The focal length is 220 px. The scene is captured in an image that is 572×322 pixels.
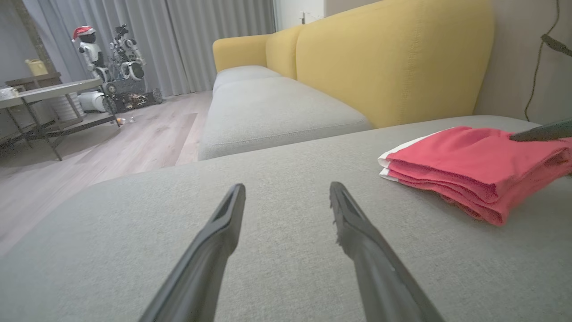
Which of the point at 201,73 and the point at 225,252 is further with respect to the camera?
the point at 201,73

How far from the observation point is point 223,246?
0.243 feet

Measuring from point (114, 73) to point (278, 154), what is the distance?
3.469 metres

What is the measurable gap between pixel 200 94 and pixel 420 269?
3.537 meters

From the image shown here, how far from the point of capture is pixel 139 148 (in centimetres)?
154.3

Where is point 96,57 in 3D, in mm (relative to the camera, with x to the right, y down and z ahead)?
(-2397, -1436, 2649)

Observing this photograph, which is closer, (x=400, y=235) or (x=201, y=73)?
(x=400, y=235)

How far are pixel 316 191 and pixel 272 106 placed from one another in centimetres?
55.1

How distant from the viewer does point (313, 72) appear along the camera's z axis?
4.070ft

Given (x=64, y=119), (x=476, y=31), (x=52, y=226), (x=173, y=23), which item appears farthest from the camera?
(x=173, y=23)

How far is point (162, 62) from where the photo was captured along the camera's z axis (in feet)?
10.171

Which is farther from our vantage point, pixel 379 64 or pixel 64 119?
pixel 64 119

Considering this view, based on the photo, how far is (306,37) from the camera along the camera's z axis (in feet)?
4.233

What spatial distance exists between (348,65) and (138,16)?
11.016 ft

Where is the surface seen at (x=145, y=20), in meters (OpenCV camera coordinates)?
(-1.883, -2.017, 2.834)

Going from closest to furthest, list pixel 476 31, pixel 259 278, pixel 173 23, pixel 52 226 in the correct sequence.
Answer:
pixel 259 278 → pixel 52 226 → pixel 476 31 → pixel 173 23

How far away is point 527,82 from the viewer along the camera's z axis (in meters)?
0.562

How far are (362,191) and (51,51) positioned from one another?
417.6 cm

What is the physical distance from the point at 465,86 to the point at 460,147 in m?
0.547

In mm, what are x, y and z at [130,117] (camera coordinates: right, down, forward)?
(-1705, -588, 2363)

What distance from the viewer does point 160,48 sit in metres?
3.019

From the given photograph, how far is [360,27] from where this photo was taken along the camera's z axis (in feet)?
2.521

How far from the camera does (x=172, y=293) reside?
0.180 ft
